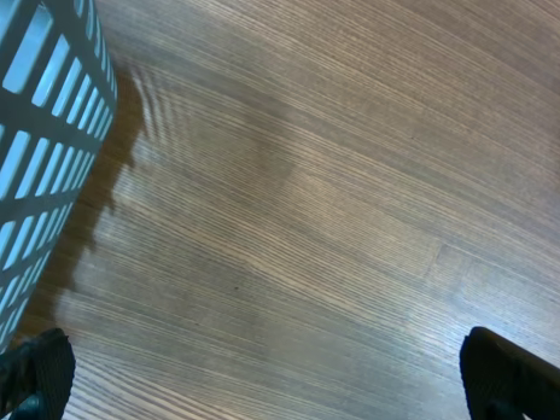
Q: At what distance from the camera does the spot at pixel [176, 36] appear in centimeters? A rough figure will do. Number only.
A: 32
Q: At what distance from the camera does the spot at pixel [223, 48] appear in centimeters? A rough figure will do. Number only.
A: 33
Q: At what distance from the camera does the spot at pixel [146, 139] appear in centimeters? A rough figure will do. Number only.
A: 32
